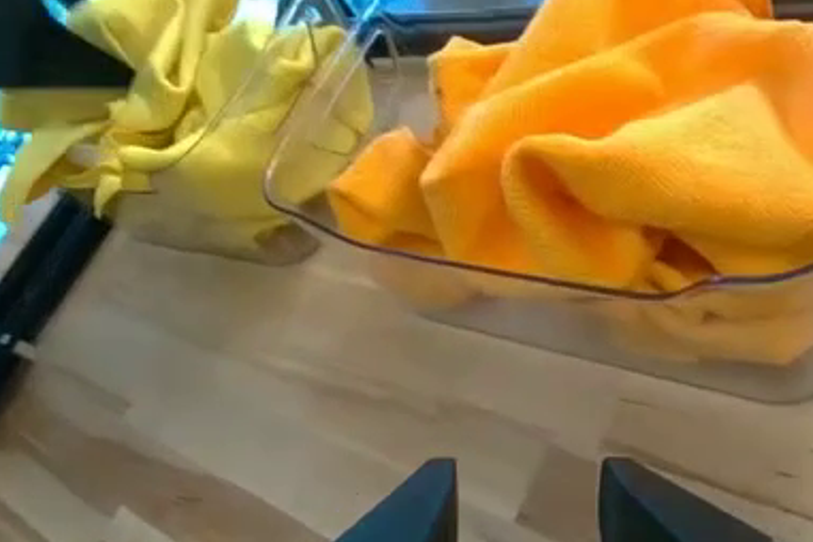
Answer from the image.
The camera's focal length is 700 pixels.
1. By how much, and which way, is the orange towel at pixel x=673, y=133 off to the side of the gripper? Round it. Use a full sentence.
The side-to-side move that centers the gripper on the orange towel at pixel x=673, y=133 is 2 inches to the right.
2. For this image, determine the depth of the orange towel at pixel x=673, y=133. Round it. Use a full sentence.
Judging by eye, the orange towel at pixel x=673, y=133 is 9 inches from the camera.
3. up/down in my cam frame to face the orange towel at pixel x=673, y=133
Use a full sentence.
To be aimed dead at the orange towel at pixel x=673, y=133, I should move in my camera view up.
